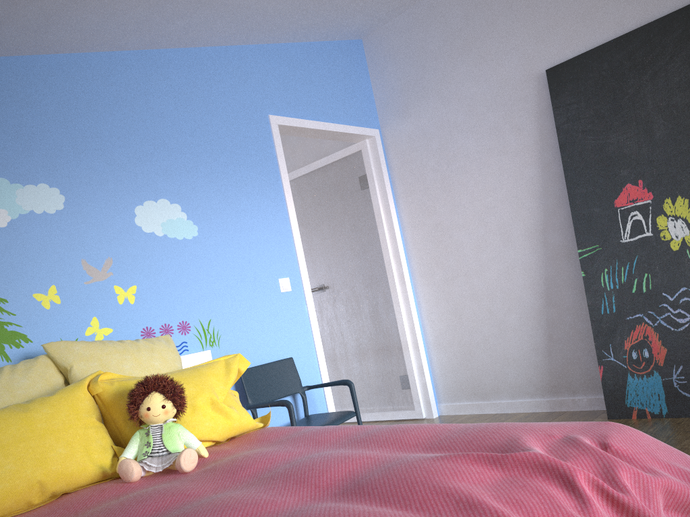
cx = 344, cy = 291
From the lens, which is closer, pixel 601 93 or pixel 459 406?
pixel 601 93

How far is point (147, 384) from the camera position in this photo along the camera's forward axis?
1.94 m

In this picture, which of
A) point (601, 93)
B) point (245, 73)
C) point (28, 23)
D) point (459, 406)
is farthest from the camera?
point (459, 406)

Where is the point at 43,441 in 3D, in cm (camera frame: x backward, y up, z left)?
(-180, -45, 91)

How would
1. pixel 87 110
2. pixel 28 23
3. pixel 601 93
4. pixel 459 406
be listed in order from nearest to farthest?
pixel 28 23 < pixel 87 110 < pixel 601 93 < pixel 459 406

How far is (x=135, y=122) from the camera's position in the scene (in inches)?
117

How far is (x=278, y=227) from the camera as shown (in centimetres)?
353

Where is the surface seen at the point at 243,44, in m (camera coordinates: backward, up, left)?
(-3.57, 1.48, 0.61)

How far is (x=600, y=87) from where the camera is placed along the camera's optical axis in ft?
10.7

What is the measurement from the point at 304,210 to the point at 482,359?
73.1 inches

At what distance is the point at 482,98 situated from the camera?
381 cm

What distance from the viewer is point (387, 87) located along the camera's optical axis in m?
4.31

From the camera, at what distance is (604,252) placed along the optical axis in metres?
3.26

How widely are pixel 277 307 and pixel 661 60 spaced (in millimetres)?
2403

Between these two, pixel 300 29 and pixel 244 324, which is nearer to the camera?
pixel 244 324

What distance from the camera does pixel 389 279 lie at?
4.34 metres

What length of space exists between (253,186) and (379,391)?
190 cm

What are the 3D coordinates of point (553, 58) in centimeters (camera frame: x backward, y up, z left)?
(-347, 135, -121)

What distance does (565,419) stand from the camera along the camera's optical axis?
3438mm

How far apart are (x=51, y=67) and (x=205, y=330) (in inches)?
55.8

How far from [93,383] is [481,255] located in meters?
2.64

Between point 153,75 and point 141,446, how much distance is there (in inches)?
80.1

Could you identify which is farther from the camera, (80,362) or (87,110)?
(87,110)
